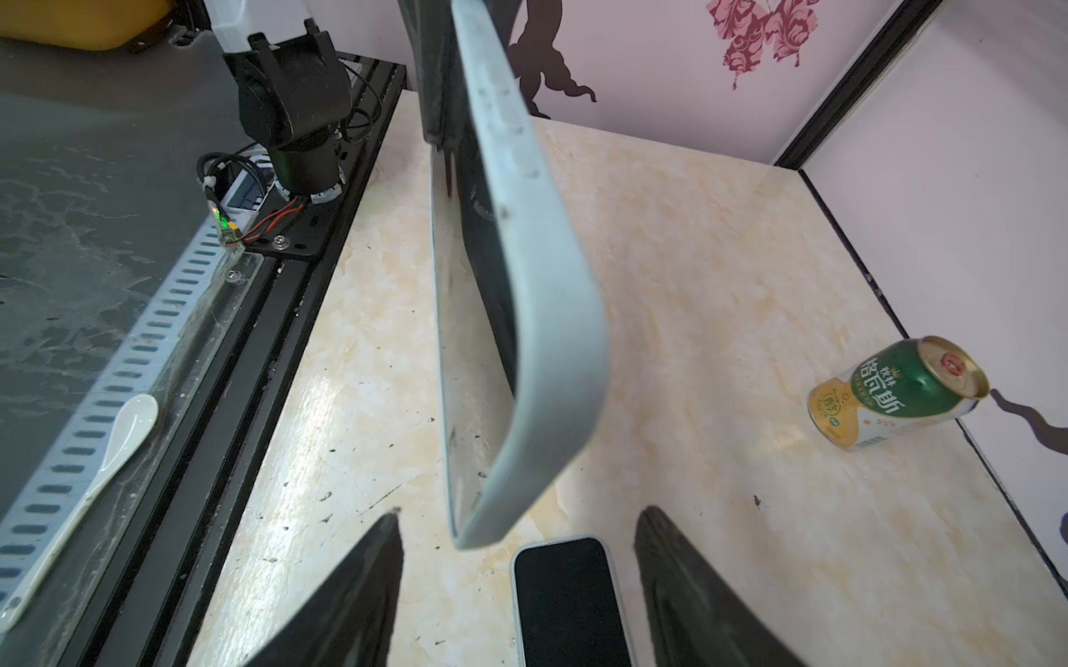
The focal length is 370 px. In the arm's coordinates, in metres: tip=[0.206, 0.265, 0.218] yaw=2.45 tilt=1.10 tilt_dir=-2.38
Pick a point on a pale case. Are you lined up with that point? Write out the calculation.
Pale case: at (559, 334)
Where the gripper would land, going straight down: (447, 576)
Gap right in the image: about -0.012 m (as if seen from straight overhead; perspective puts the point's pixel right of the landing spot)
Gap up in the image: about 0.008 m
Image right, in the arm's axes = (cos(yaw), sin(yaw)) = (cos(2.45), sin(2.45)) = (-0.770, 0.638)
Image up, in the arm's axes = (-sin(yaw), cos(yaw)) = (-0.638, -0.770)
Move = gap right * image right + gap up * image up = -0.012 * (-0.770, 0.638) + 0.008 * (-0.638, -0.770) = (0.004, -0.014) m
Target = tip + move = (0.206, 0.265) + (0.004, -0.014) = (0.210, 0.251) m
Length of the move = sqrt(0.004^2 + (-0.014)^2) = 0.015 m
Lined up (within 0.02 m)? 0.015 < 0.02, so yes
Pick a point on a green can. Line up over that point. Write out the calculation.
Green can: at (896, 393)
Where the gripper would land, going straight down: (447, 576)
Gap right in the image: about 0.354 m
Gap up in the image: about 0.117 m
Image right, in the arm's axes = (cos(yaw), sin(yaw)) = (cos(2.45), sin(2.45)) = (-0.770, 0.638)
Image up, in the arm's axes = (-sin(yaw), cos(yaw)) = (-0.638, -0.770)
Move = gap right * image right + gap up * image up = 0.354 * (-0.770, 0.638) + 0.117 * (-0.638, -0.770) = (-0.347, 0.136) m
Target = tip + move = (0.206, 0.265) + (-0.347, 0.136) = (-0.141, 0.401) m
Length of the move = sqrt((-0.347)^2 + 0.136^2) = 0.373 m
Lined up before moving (within 0.02 m)? 0.373 >= 0.02, so no
